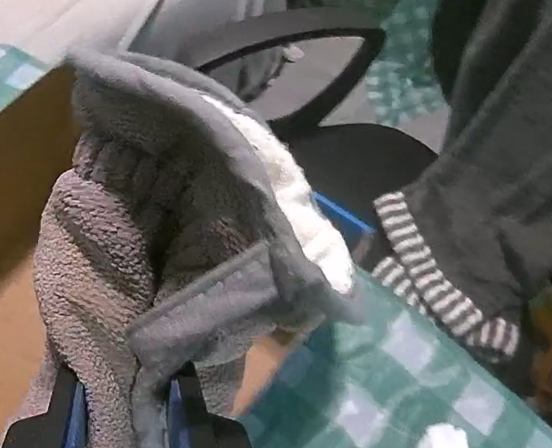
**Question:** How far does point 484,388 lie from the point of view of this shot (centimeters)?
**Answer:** about 32.4 cm

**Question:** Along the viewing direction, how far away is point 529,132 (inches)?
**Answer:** about 20.3 in

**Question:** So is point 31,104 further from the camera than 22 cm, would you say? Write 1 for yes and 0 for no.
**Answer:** 1

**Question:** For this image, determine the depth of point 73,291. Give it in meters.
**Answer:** about 0.104 m

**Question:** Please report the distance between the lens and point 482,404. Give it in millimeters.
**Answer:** about 319 mm

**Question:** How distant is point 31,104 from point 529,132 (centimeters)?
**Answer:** about 50.5 cm

